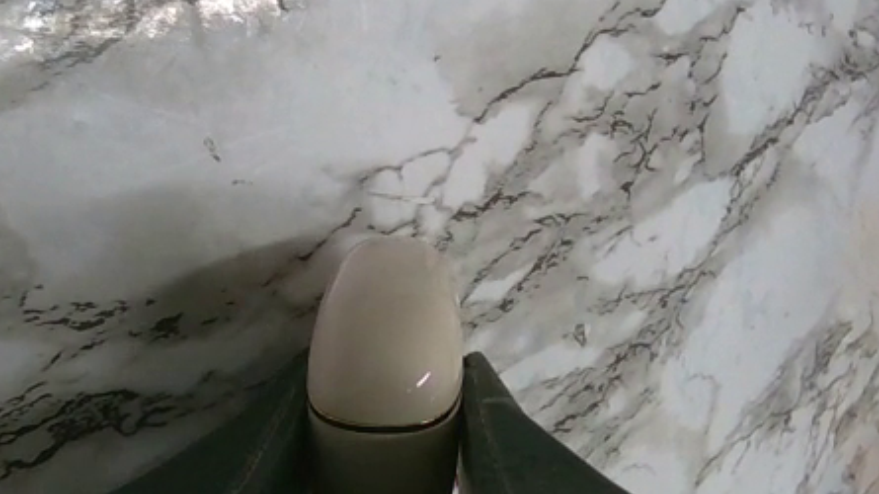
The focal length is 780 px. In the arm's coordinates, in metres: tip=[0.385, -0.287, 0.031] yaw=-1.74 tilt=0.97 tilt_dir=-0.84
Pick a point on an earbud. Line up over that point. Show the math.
Earbud: at (386, 354)
Spot straight below the gripper: (347, 353)
Gap right in the image ≈ -0.019 m, ignoring height (the point only appears right of the landing spot because of the viewpoint)
Gap up in the image ≈ 0.011 m
Image right, in the arm's axes = (cos(yaw), sin(yaw)) = (cos(-1.74), sin(-1.74)) = (-0.168, -0.986)
Image up, in the arm's axes = (-sin(yaw), cos(yaw)) = (0.986, -0.168)
Move = gap right × image right + gap up × image up = -0.019 × (-0.168, -0.986) + 0.011 × (0.986, -0.168) = (0.014, 0.017) m
New position = tip + move = (0.385, -0.287) + (0.014, 0.017) = (0.399, -0.270) m
Distance to move = √(0.014² + 0.017²) = 0.022 m
Lined up already (within 0.02 m)? 0.022 ≥ 0.02, so no
